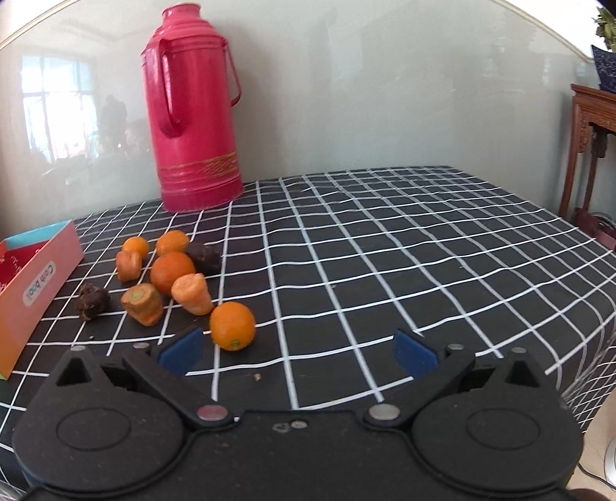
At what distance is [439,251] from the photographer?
0.281 meters

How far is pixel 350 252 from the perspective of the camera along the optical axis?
29.0 cm

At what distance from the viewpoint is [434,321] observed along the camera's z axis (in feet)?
0.635

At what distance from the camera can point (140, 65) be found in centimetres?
41.7

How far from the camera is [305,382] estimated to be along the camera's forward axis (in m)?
0.157

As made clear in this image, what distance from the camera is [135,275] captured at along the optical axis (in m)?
0.258

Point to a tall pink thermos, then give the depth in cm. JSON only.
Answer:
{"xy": [193, 112], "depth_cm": 36.9}

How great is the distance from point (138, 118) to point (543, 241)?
2.327ft

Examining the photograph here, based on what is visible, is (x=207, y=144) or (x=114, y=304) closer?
(x=114, y=304)

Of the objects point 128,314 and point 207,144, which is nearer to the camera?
point 128,314

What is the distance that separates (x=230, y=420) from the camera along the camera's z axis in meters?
0.052

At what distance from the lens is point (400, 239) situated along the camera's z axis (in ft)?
1.020

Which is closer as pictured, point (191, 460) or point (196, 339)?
point (191, 460)

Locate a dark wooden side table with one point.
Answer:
[596, 151]

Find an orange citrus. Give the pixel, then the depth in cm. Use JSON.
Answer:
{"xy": [232, 325], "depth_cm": 17.3}

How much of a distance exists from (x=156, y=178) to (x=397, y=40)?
1.962 ft

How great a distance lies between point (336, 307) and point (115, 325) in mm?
186

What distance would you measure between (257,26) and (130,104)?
0.966 ft

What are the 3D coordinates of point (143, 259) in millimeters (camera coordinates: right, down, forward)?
(-190, 9, 298)

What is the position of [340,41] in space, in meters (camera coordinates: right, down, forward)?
(0.070, -0.428, 0.482)
